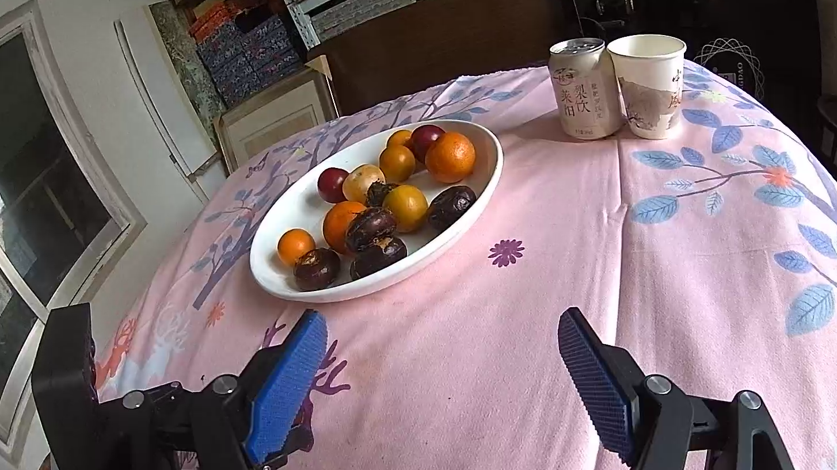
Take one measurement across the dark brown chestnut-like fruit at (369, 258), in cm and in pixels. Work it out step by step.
Real size ~ 4.1 cm
Edges: (350, 268), (403, 242)
Size in pixels = sqrt((403 - 350)**2 + (268 - 242)**2) = 59 px
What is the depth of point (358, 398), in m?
0.195
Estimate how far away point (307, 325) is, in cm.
10.1
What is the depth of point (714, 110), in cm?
26.6
